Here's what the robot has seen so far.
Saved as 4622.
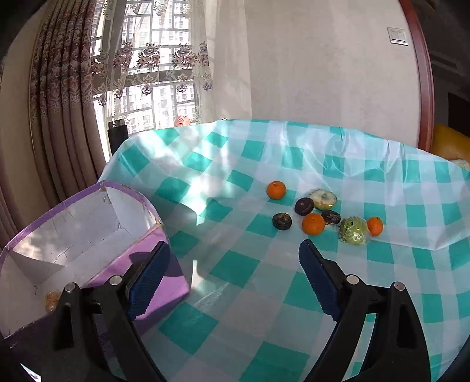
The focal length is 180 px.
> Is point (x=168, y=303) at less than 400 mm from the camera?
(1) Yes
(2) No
(1) Yes
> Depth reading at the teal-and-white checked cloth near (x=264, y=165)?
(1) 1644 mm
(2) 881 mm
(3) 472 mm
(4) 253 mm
(3) 472 mm
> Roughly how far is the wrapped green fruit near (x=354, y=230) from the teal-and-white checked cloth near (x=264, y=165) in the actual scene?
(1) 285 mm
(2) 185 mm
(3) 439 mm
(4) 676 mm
(1) 285 mm
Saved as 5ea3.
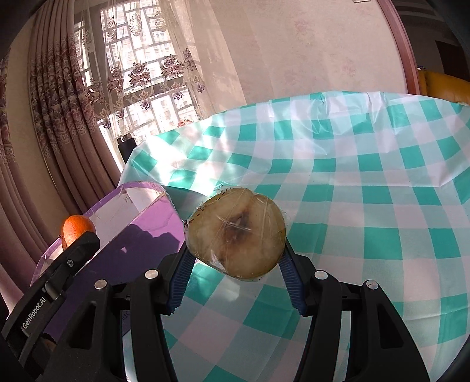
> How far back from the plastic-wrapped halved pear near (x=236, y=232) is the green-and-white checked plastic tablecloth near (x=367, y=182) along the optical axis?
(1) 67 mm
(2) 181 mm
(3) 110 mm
(2) 181 mm
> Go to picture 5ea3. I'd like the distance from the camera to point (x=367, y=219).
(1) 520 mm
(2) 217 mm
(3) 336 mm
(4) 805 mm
(2) 217 mm
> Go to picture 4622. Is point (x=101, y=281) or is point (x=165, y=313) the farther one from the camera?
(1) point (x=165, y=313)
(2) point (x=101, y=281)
(1) point (x=165, y=313)
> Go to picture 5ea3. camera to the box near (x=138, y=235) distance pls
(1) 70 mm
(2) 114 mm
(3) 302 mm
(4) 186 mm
(4) 186 mm
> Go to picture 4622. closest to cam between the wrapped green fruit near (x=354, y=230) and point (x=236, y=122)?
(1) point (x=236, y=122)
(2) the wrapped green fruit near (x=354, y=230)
(2) the wrapped green fruit near (x=354, y=230)
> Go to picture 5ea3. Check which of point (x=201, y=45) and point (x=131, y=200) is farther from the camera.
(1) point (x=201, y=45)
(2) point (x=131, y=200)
(1) point (x=201, y=45)
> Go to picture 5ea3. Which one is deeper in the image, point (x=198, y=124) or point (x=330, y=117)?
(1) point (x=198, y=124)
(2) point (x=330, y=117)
(1) point (x=198, y=124)
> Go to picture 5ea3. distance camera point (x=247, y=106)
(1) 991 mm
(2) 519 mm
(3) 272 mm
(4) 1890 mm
(2) 519 mm
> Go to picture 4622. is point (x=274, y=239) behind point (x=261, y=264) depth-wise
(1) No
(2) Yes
(2) Yes
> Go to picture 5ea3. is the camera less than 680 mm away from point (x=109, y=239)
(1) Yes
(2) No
(1) Yes
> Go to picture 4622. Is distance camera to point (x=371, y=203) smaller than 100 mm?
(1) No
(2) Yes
(1) No
